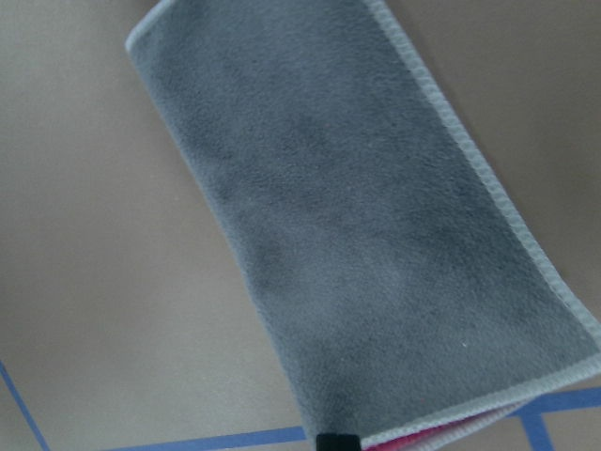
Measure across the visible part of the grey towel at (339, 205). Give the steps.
Real size: about 13.8 cm
Opposite edges: (235, 255), (474, 143)
Apparent size = sqrt((474 - 235)^2 + (255 - 143)^2) = 264 px
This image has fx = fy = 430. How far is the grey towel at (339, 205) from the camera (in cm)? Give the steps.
Depth = focal length * real size / apparent size = 430 * 13.8 / 264 = 22.5 cm
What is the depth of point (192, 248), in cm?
26.2
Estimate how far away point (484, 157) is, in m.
0.188
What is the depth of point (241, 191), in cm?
23.7
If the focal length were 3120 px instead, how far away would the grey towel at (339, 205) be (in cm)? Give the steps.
Depth = focal length * real size / apparent size = 3120 * 13.8 / 264 = 163.1 cm
